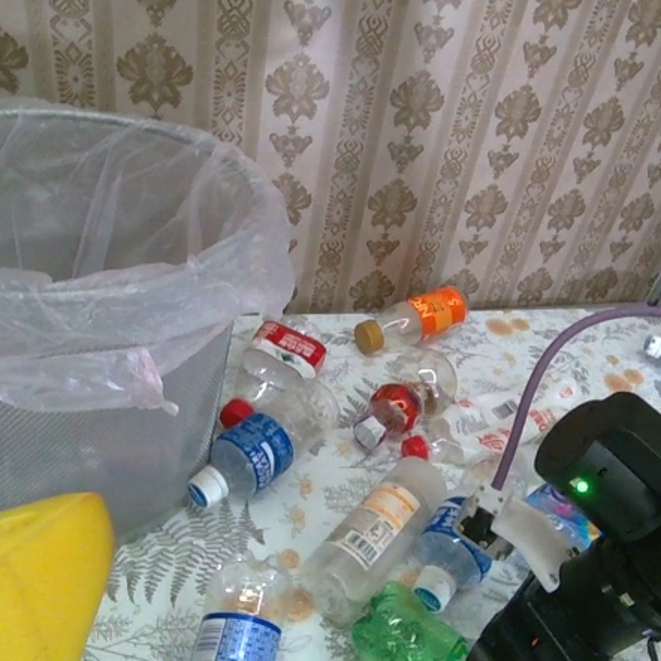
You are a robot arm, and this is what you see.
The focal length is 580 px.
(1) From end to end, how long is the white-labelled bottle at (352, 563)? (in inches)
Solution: 6.2 in end to end.
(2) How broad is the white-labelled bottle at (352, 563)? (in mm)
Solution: Looks like 57 mm.
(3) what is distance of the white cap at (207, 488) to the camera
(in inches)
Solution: I'd estimate 19.4 in.
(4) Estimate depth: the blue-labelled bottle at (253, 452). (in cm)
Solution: Depth: 51.2 cm.
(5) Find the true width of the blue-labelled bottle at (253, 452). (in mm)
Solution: Looks like 57 mm.
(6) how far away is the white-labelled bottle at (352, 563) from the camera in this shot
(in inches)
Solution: Around 17.9 in.
